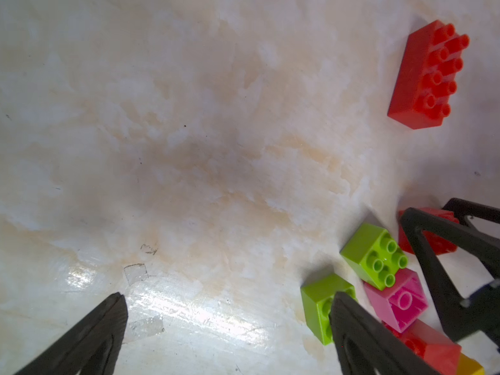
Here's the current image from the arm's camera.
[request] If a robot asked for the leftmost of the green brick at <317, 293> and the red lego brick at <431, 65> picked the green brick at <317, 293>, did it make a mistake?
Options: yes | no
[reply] no
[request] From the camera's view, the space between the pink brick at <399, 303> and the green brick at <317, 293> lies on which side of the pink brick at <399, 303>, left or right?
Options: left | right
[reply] left
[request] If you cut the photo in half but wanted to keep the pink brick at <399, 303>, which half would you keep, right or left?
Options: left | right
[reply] right
